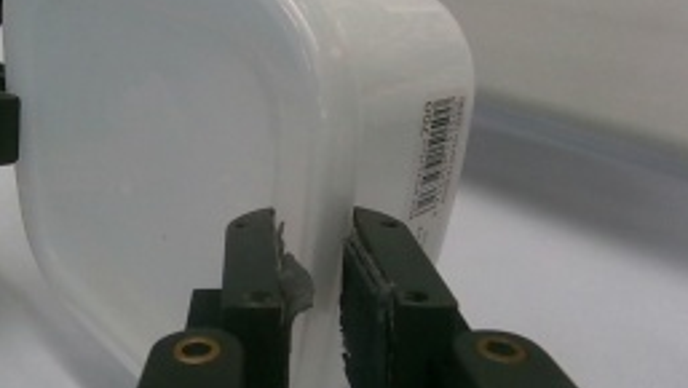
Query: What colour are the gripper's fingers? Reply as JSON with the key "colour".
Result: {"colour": "black"}
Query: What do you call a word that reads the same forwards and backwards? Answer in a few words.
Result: A palindrome
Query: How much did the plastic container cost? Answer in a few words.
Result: Can't tell from the photo
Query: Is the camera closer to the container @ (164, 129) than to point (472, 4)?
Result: yes
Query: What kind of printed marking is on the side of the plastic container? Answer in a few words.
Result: A black barcode
